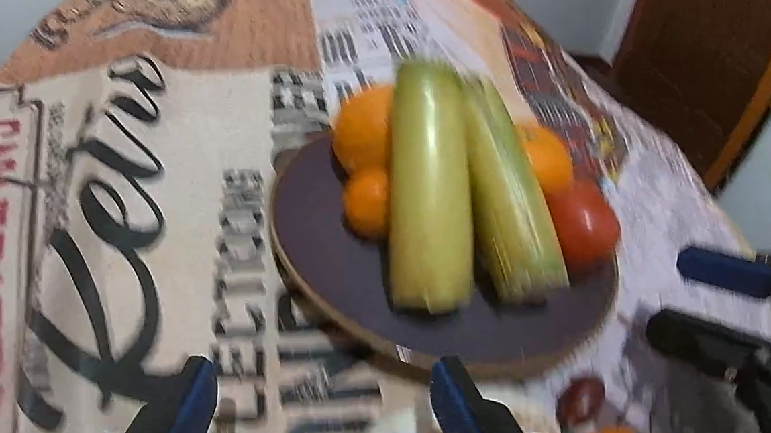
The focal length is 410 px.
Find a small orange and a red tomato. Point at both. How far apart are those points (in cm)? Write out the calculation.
Small orange: pixel (367, 190), depth ≈ 19.2 cm
Red tomato: pixel (587, 226), depth ≈ 16.8 cm
Difference across the image ≈ 10.6 cm
Depth difference = 19.2 - 16.8 = 2.4 cm
Distance = sqrt(difference across the image^2 + depth difference^2) = sqrt(10.6^2 + 2.4^2) = 10.9 cm
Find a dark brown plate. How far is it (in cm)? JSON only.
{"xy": [341, 271], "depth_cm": 18.3}
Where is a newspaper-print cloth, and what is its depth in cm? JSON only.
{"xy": [76, 238], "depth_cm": 18.6}
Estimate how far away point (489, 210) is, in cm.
17.0
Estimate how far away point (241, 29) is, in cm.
34.3
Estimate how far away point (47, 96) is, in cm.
26.6
